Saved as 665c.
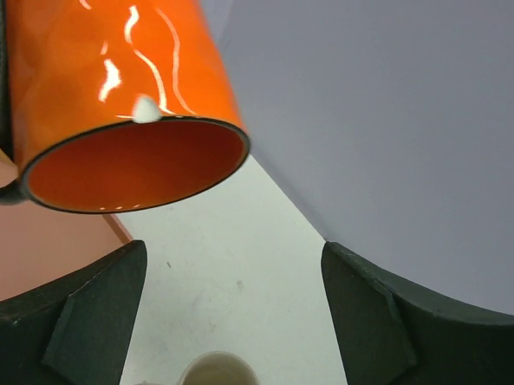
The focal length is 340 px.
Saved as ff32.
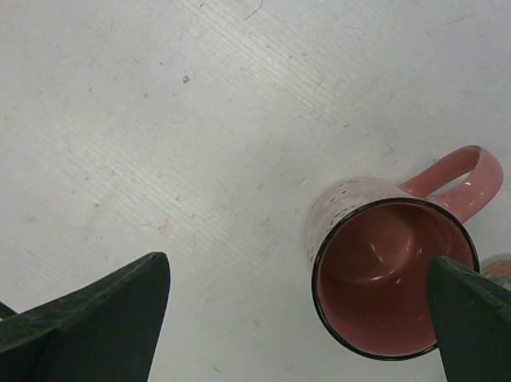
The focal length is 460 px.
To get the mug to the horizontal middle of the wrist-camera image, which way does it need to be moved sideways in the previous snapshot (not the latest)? right
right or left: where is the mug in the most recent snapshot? right
